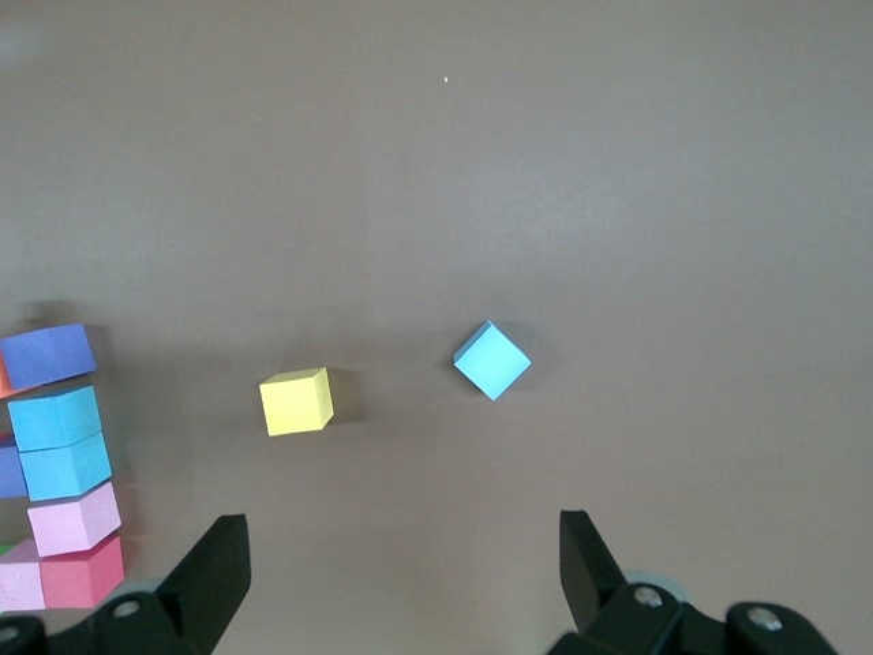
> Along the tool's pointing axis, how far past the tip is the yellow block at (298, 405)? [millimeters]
approximately 419 mm
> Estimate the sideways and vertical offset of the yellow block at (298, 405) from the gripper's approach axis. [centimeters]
left: 14.3 cm, then down: 7.4 cm
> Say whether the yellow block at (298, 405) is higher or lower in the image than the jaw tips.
higher
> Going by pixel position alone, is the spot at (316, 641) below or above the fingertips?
below
